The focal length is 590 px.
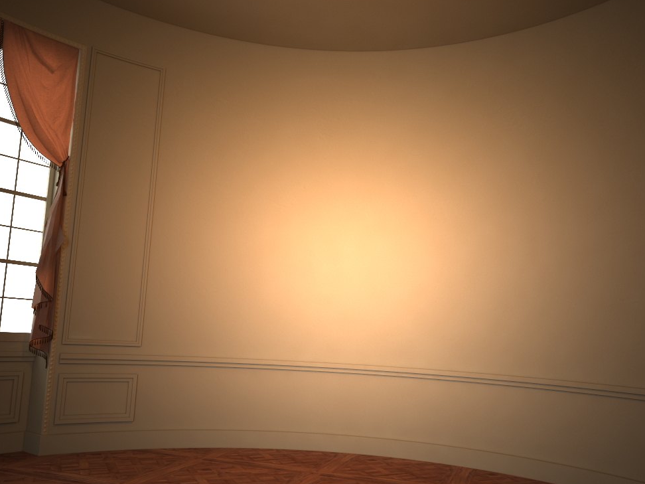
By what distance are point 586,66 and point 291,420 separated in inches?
173

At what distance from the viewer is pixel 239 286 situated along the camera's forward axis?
20.1 ft

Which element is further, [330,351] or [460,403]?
[330,351]

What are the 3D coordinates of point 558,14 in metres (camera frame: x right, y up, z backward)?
(2.21, 2.12, -5.54)

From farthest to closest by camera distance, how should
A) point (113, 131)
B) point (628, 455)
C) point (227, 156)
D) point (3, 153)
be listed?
1. point (227, 156)
2. point (113, 131)
3. point (3, 153)
4. point (628, 455)

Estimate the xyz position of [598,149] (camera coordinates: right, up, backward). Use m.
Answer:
(2.42, 0.81, -5.10)

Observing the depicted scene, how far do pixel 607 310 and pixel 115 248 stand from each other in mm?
4495

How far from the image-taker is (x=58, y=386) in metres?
5.31

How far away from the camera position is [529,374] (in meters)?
5.23

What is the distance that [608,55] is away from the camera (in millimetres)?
5167

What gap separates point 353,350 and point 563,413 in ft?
6.88

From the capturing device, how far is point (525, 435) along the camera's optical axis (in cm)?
517

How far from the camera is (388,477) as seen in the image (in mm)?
4878

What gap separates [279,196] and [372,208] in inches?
39.1

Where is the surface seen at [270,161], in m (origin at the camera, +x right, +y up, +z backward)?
(-0.55, 0.86, -6.36)

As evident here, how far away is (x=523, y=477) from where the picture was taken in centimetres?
508

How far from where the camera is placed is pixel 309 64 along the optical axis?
654 centimetres

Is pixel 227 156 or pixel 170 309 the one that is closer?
pixel 170 309

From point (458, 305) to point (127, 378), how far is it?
3.27 metres

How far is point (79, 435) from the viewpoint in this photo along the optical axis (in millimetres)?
5357

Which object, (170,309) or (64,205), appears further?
(170,309)

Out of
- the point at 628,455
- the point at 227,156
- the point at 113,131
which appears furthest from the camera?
the point at 227,156

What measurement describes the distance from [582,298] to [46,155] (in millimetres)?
4937
